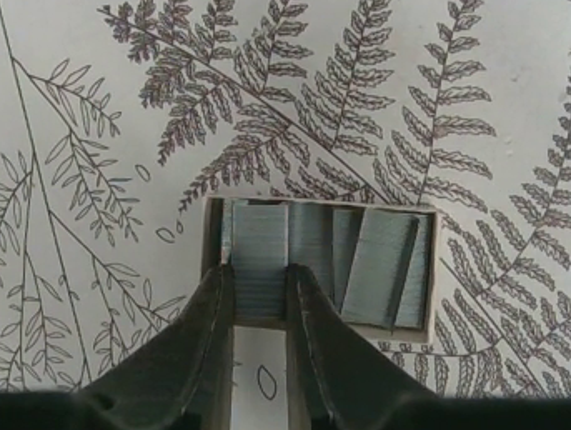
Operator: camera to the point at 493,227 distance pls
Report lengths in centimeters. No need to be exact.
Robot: Maybe 15 cm.
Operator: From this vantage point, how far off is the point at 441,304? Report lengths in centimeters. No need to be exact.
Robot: 16 cm or so.
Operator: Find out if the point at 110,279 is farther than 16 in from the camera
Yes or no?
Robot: no
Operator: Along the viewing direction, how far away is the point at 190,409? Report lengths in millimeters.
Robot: I'd say 71 mm.
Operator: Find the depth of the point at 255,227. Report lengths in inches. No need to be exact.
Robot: About 6 in.
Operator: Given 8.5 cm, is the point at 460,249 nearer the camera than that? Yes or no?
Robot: no
